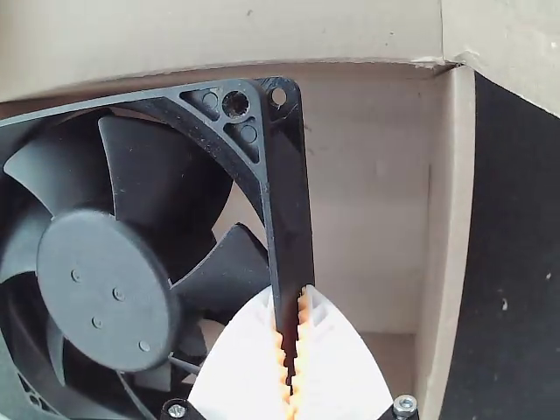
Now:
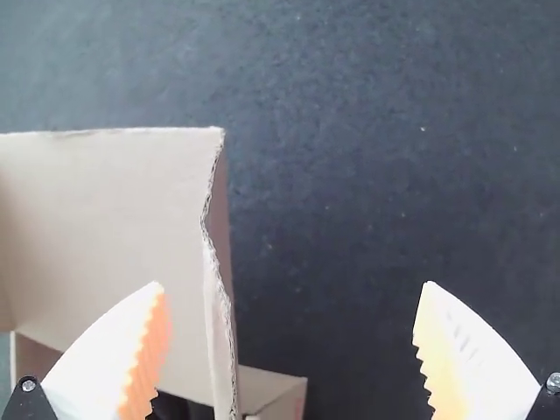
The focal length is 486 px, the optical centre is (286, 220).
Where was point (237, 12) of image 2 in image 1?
out of view
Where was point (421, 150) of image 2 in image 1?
out of view
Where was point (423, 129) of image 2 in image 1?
out of view
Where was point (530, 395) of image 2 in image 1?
on the gripper
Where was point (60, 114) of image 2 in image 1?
out of view
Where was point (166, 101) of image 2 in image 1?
out of view
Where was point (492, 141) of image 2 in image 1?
out of view
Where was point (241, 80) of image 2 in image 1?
out of view
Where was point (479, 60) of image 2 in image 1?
out of view
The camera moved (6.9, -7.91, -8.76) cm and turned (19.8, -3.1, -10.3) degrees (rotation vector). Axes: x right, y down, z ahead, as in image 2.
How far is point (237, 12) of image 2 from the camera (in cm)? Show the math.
Match in image 1: out of view, so can't triangulate
Estimated depth ≈ 33.9 cm
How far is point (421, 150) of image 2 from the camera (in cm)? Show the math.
Match in image 1: out of view, so can't triangulate
Estimated depth ≈ 28.4 cm
